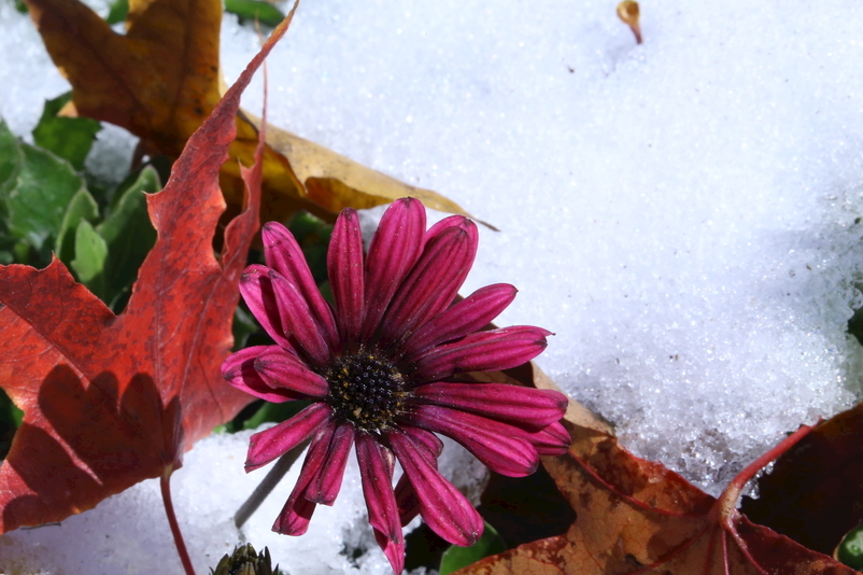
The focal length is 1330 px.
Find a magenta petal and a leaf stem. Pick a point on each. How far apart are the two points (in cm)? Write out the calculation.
Magenta petal: pixel (498, 402), depth ≈ 19.4 cm
Leaf stem: pixel (187, 561), depth ≈ 21.3 cm
Difference in the image plane ≈ 5.4 cm
Depth difference = 21.3 - 19.4 = 1.9 cm
Distance = sqrt(difference in the image plane^2 + depth difference^2) = sqrt(5.4^2 + 1.9^2) = 5.7 cm
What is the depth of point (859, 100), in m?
0.240
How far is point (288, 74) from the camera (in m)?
0.270
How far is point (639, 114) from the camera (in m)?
0.253
